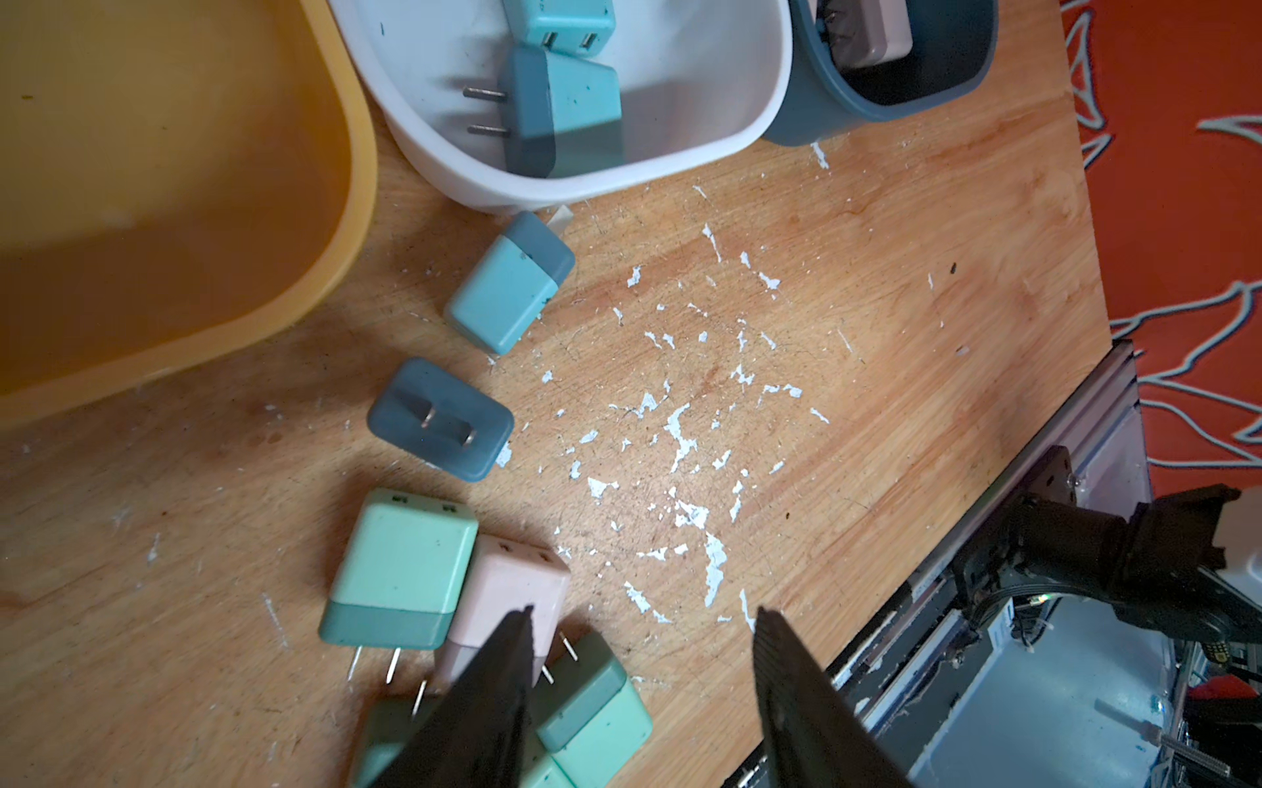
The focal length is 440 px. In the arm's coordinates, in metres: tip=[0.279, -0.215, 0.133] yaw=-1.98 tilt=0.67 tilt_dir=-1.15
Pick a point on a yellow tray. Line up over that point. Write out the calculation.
Yellow tray: at (190, 149)
Spot straight below the gripper: (516, 502)
Gap right in the image ≈ -0.107 m
Gap up in the image ≈ 0.123 m
Image right, in the arm's axes = (cos(yaw), sin(yaw)) = (cos(-1.98), sin(-1.98)) = (-0.398, -0.917)
Image up, in the arm's axes = (-sin(yaw), cos(yaw)) = (0.917, -0.398)
Move = gap right * image right + gap up * image up = -0.107 * (-0.398, -0.917) + 0.123 * (0.917, -0.398) = (0.155, 0.049) m
New position = tip + move = (0.279, -0.215) + (0.155, 0.049) = (0.434, -0.166) m
Length of the move = sqrt(0.155^2 + 0.049^2) = 0.163 m
Lined up before moving (within 0.02 m)? 0.163 >= 0.02, so no
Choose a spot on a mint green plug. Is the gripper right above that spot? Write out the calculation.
Mint green plug: at (401, 576)
Spot straight below the gripper: (516, 502)
Gap right in the image ≈ -0.046 m
Gap up in the image ≈ -0.013 m
Image right, in the arm's axes = (cos(yaw), sin(yaw)) = (cos(-1.98), sin(-1.98)) = (-0.398, -0.917)
Image up, in the arm's axes = (-sin(yaw), cos(yaw)) = (0.917, -0.398)
Move = gap right * image right + gap up * image up = -0.046 * (-0.398, -0.917) + (-0.013) * (0.917, -0.398) = (0.006, 0.047) m
New position = tip + move = (0.279, -0.215) + (0.006, 0.047) = (0.285, -0.168) m
Length of the move = sqrt(0.006^2 + 0.047^2) = 0.047 m
Lined up (within 0.02 m)? 0.047 >= 0.02, so no
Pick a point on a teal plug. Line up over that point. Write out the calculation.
Teal plug: at (554, 34)
Spot straight below the gripper: (516, 502)
Gap right in the image ≈ 0.010 m
Gap up in the image ≈ 0.184 m
Image right, in the arm's axes = (cos(yaw), sin(yaw)) = (cos(-1.98), sin(-1.98)) = (-0.398, -0.917)
Image up, in the arm's axes = (-sin(yaw), cos(yaw)) = (0.917, -0.398)
Move = gap right * image right + gap up * image up = 0.010 * (-0.398, -0.917) + 0.184 * (0.917, -0.398) = (0.165, -0.082) m
New position = tip + move = (0.279, -0.215) + (0.165, -0.082) = (0.444, -0.297) m
Length of the move = sqrt(0.165^2 + (-0.082)^2) = 0.184 m
Lined up before moving (within 0.02 m)? 0.184 >= 0.02, so no
